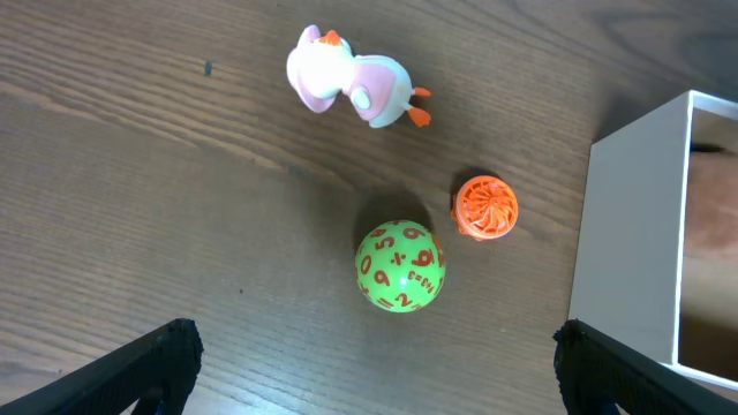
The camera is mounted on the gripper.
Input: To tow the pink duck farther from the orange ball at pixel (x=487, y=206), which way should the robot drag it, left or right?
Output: Left.
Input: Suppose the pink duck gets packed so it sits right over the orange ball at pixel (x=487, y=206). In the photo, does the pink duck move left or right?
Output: Right.
